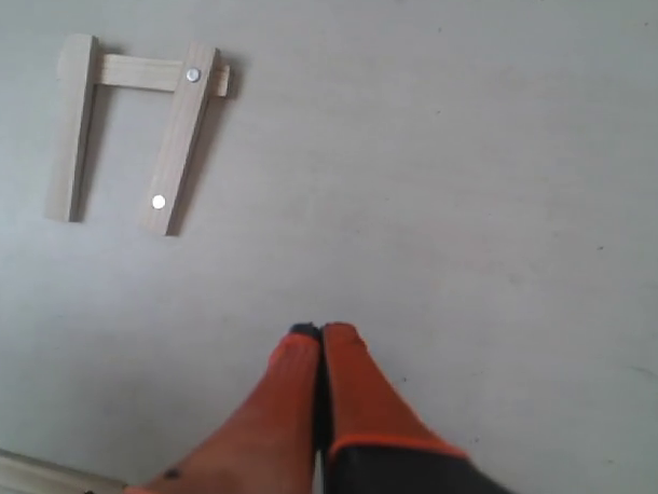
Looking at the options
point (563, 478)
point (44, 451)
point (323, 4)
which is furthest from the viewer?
point (44, 451)

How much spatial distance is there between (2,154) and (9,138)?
0.011 metres

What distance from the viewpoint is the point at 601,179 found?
26.9 cm

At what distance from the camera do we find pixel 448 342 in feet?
0.917

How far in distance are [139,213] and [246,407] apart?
0.253m

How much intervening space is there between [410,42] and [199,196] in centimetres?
14.7

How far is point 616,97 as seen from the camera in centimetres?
26.9

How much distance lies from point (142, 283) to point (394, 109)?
0.572 feet

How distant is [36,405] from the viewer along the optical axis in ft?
1.049

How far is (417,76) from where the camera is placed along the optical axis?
0.287 m

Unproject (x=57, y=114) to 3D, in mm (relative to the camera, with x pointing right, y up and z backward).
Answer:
(-161, 78, -313)

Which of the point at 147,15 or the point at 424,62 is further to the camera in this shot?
the point at 147,15

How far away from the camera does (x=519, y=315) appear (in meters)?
0.274

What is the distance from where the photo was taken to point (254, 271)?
29.9 centimetres

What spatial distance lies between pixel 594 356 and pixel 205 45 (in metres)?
0.263

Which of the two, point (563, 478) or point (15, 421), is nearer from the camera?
point (563, 478)

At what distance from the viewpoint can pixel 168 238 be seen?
30.9cm

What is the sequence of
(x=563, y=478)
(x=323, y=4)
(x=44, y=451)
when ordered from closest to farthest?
(x=563, y=478)
(x=323, y=4)
(x=44, y=451)

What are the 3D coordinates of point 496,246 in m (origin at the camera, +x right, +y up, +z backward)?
(0.087, 0.000, -0.277)

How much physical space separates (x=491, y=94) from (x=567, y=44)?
0.148ft

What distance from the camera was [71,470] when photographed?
12.35 inches

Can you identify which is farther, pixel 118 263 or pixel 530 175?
pixel 118 263

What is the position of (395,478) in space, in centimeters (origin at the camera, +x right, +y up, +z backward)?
(0.8, -2.7, -6.5)
